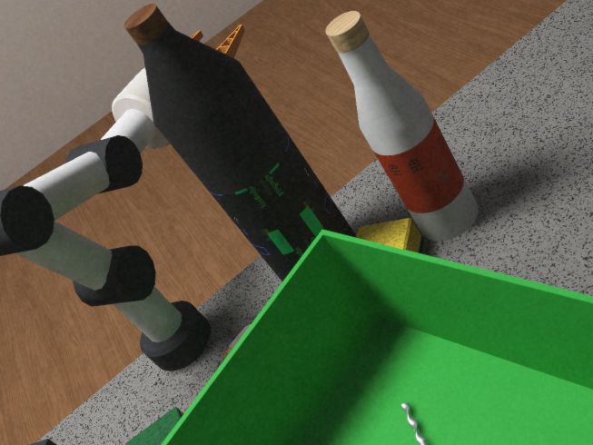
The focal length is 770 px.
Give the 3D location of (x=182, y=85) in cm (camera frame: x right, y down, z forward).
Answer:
(-8.9, -10.7, 60.2)

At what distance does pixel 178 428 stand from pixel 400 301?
0.673ft

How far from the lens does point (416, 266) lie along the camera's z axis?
555 millimetres

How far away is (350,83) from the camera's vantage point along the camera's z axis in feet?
7.579

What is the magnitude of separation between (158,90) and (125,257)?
17.6 centimetres

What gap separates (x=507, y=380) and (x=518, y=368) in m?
0.014

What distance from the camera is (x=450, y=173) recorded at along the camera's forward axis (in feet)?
2.222

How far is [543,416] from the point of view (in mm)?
543

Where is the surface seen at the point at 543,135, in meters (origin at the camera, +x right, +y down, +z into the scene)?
(0.242, -0.085, 0.747)

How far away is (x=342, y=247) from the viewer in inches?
24.03

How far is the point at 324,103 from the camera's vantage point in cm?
230.5

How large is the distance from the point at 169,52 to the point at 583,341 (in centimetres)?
36.9

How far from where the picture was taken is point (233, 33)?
0.913 m

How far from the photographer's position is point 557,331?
503 millimetres

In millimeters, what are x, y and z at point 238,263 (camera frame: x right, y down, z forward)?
(-150, 107, 1982)

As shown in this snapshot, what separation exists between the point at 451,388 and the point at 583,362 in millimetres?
116

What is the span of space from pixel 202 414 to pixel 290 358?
8.8cm

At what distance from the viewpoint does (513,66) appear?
845mm
